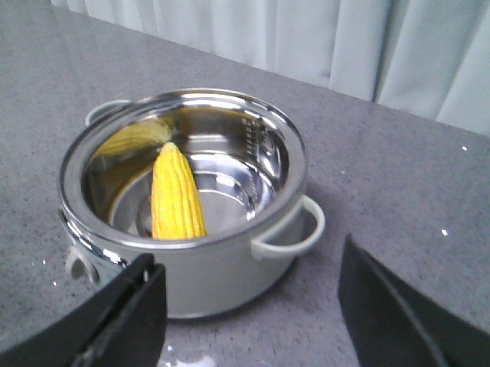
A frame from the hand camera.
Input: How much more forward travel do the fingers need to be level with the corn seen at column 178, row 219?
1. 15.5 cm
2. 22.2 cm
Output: 2.
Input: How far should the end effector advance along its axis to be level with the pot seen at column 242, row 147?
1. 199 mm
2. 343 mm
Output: 2.
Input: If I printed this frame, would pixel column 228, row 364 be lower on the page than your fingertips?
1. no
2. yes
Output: 2.
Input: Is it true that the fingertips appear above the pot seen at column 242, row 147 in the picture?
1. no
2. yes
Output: 1.
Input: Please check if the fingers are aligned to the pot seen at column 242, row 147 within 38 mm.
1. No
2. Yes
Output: 1.
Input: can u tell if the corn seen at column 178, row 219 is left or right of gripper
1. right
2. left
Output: 2.
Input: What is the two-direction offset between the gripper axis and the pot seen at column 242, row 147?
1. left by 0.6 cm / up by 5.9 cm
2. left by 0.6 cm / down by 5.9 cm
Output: 2.
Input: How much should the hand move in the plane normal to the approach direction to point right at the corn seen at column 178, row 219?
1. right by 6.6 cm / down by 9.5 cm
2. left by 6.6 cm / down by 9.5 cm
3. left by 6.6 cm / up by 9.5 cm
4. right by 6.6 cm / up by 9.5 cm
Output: 2.
